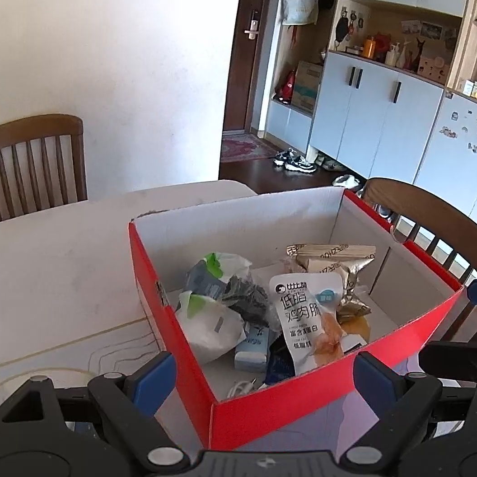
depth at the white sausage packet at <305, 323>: 30 cm
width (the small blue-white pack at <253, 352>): 3 cm
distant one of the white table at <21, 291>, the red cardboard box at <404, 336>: the white table
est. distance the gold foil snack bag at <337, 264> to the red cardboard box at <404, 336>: 10 cm
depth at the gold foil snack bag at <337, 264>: 33 cm
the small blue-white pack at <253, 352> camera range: 31 cm
